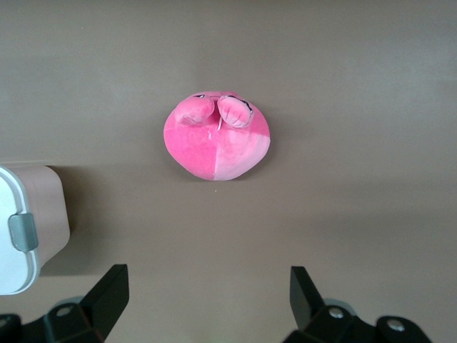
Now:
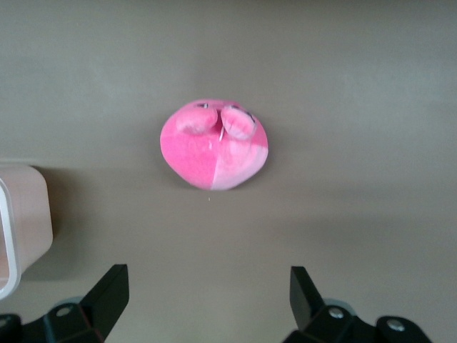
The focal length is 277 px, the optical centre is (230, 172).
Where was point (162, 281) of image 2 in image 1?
[174, 273]
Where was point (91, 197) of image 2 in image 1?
[103, 193]
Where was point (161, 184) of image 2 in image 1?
[168, 177]
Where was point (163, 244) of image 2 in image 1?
[174, 237]
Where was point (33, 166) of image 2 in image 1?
[49, 166]
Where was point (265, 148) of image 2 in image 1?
[266, 136]
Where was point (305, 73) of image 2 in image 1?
[305, 59]
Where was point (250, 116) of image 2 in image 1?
[246, 104]
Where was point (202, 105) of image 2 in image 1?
[199, 96]
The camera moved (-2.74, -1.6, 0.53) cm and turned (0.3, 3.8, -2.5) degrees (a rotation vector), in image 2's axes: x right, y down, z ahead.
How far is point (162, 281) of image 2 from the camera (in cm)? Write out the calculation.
In image 1: (174, 273)
Lens distortion: small
Corrected for the turn = (174, 273) rotated by (-0.3, -3.8, 2.5) degrees = (150, 273)
Parallax in x = 150 - 162 = -12 px
Pixels from centre = 150 - 230 = -80 px
Depth = (focal length * move right - pixels from centre * move ahead) / parallax = (277 * (-2.74) - (-80) * 0.53) / (-12) = (-758.98 - (-42.4)) / (-12) = -716.58 / (-12) = 59.7 cm
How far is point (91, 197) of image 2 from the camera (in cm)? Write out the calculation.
In image 1: (103, 193)
Lens distortion: small
Corrected for the turn = (103, 193) rotated by (-0.3, -3.8, 2.5) degrees = (79, 189)
Parallax in x = 79 - 91 = -12 px
Pixels from centre = 79 - 230 = -151 px
Depth = (focal length * move right - pixels from centre * move ahead) / parallax = (277 * (-2.74) - (-151) * 0.53) / (-12) = (-758.98 - (-80.03)) / (-12) = -678.95 / (-12) = 56.6 cm
